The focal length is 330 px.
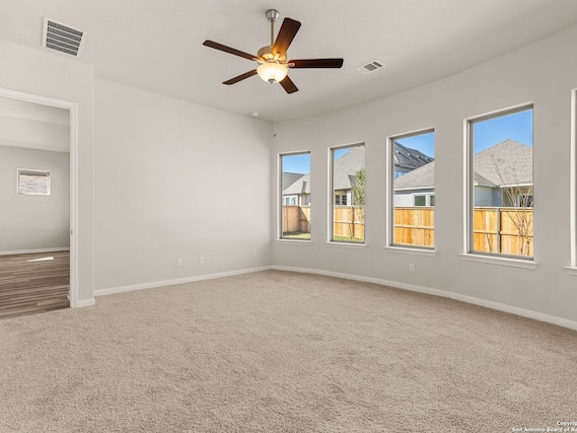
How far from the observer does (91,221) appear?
157 inches

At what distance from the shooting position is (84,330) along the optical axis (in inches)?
123

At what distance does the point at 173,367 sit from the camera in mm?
2393

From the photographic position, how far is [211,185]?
5.66m

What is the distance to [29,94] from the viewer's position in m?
3.54

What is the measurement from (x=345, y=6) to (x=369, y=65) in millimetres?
1250

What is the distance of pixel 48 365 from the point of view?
93.8 inches

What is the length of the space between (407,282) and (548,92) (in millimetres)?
2831

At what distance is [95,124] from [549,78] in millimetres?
5366

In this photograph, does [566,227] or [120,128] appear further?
[120,128]

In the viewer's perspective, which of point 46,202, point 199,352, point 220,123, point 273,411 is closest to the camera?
point 273,411

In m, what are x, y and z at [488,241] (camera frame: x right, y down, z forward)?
(2.51, 0.32, 4.26)

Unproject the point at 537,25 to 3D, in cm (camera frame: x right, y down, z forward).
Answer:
(241, -185, 330)

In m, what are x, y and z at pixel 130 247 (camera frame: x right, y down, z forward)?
(-2.30, 0.46, 4.68)

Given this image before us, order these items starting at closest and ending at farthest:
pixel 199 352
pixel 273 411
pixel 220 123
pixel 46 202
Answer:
pixel 273 411
pixel 199 352
pixel 220 123
pixel 46 202

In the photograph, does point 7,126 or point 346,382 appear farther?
point 7,126

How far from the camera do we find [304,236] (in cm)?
642

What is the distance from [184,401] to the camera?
6.48 feet

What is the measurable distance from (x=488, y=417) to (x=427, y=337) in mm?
1196

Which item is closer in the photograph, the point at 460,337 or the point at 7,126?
the point at 460,337

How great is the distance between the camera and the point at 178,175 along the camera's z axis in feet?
17.1

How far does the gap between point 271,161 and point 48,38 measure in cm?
399

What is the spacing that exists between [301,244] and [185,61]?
372 cm
